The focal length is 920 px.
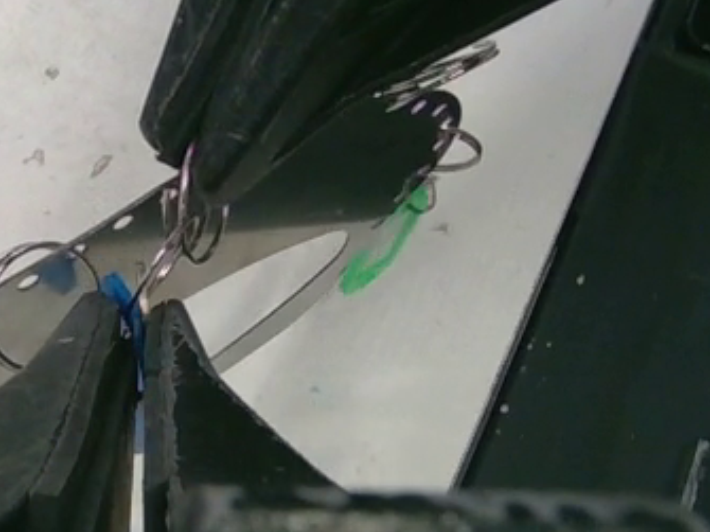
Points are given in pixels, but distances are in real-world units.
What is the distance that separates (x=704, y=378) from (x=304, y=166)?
0.22m

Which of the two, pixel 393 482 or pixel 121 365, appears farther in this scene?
pixel 393 482

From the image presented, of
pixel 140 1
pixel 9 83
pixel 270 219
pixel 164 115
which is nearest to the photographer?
pixel 164 115

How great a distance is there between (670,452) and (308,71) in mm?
242

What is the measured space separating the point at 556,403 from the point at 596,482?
27 millimetres

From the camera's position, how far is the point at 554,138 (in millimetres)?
370

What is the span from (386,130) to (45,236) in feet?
0.55

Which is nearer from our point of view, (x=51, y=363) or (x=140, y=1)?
(x=51, y=363)

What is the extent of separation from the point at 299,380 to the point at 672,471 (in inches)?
4.87

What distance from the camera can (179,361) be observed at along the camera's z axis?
4.27 inches

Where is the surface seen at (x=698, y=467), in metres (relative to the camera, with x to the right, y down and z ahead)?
(0.108, 0.064, 0.328)

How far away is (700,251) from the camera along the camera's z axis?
36.2 cm

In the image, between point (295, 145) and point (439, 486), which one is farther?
point (439, 486)

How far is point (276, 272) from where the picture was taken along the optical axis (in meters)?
0.33

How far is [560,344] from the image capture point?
1.101 ft

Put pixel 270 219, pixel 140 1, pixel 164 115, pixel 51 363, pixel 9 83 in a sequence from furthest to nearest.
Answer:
pixel 140 1 → pixel 9 83 → pixel 270 219 → pixel 164 115 → pixel 51 363

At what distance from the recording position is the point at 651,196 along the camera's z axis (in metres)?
0.37

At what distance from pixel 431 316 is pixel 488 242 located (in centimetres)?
3.7

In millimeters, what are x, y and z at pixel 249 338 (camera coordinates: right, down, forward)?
(-37, 24, 312)

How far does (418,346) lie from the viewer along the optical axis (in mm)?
324

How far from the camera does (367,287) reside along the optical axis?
12.93 inches

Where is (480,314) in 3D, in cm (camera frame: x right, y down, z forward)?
(4.1, 1.6, 33.4)

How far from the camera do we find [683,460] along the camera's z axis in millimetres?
329
